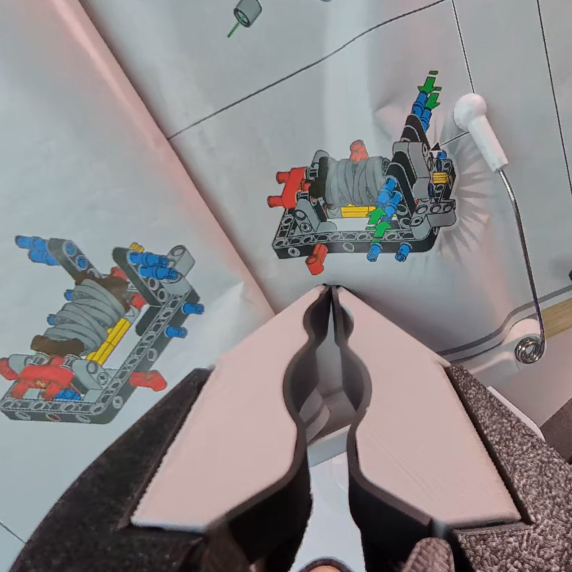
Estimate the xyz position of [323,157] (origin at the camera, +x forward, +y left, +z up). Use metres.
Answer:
(0.137, -0.014, 0.041)

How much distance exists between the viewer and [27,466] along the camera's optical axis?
0.127 meters

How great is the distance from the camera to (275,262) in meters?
0.143

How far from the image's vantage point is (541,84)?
0.130 m

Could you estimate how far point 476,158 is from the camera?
0.440 ft

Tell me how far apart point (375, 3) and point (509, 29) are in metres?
0.043

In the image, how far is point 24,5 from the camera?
0.122 meters

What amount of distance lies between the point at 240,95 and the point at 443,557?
5.17 inches

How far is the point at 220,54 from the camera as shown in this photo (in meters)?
0.131

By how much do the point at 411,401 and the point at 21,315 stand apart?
114 mm

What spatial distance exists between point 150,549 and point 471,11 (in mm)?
161

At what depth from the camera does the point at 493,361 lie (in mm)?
142

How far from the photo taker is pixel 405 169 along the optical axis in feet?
0.442

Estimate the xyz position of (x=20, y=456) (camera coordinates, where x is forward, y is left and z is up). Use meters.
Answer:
(0.126, 0.077, -0.052)

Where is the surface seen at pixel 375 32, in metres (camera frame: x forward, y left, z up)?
(0.128, -0.029, 0.075)

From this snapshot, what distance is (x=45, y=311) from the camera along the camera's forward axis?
0.428 ft
